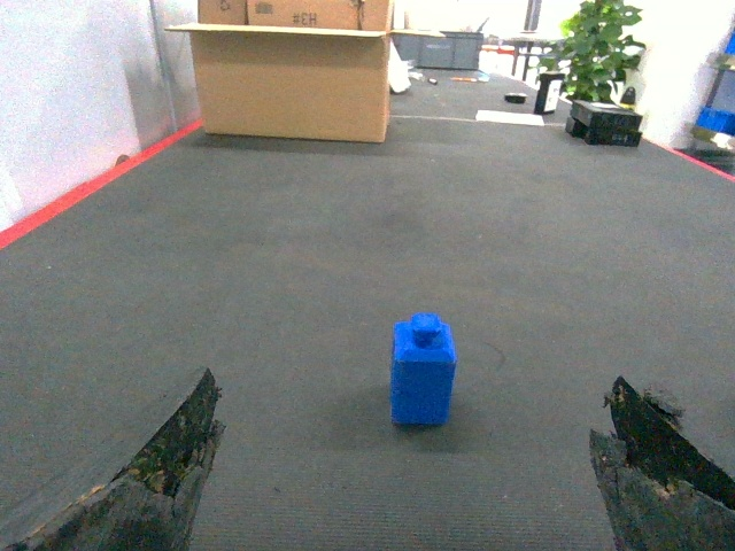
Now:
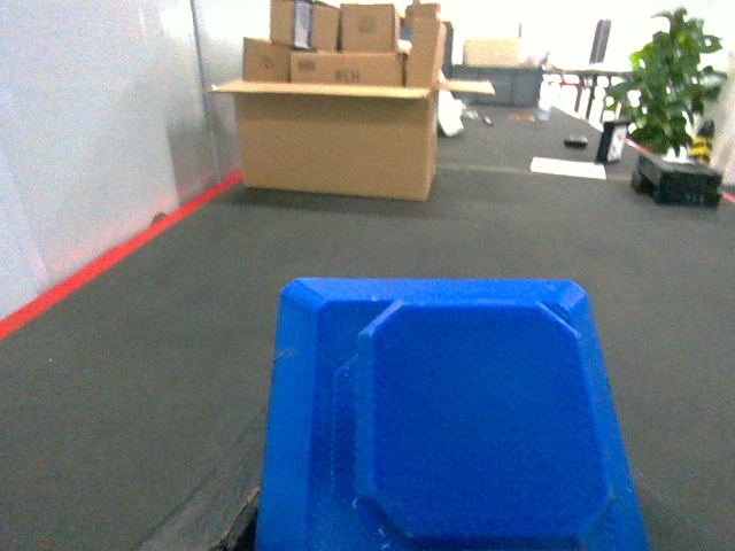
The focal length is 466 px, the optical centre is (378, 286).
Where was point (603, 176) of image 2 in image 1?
[541, 123]
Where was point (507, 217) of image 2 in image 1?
[458, 154]
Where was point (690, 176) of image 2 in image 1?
[616, 116]
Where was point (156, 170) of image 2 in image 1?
[117, 109]
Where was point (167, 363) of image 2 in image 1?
[165, 265]
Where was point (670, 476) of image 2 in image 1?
[605, 317]
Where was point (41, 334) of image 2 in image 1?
[32, 249]
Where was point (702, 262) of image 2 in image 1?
[627, 184]
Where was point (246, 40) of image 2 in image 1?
out of view
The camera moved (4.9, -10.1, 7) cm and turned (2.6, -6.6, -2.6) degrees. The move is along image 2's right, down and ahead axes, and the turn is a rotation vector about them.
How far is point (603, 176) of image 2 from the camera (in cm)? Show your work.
In image 1: (541, 123)
Lens distortion: small
With the camera's turn undone = (541, 123) rotated by (-2.6, 6.6, 2.6) degrees = (608, 148)
Shift in y = 148 - 176 = -28 px
Pixels from centre = 148 - 286 = -138 px
Depth = (focal length · move down - pixels from centre · move ahead) / shift = (466 · (-10.1) - (-138) · 7) / (-28) = (-4706.6 - (-966)) / (-28) = -3740.6 / (-28) = 133.6 cm
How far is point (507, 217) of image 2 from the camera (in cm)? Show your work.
In image 1: (458, 154)
Lens distortion: small
With the camera's turn undone = (458, 154) rotated by (-2.6, 6.6, 2.6) degrees = (519, 178)
Shift in y = 178 - 217 = -39 px
Pixels from centre = 178 - 286 = -108 px
Depth = (focal length · move down - pixels from centre · move ahead) / shift = (466 · (-10.1) - (-108) · 7) / (-39) = (-4706.6 - (-756)) / (-39) = -3950.6 / (-39) = 101.3 cm
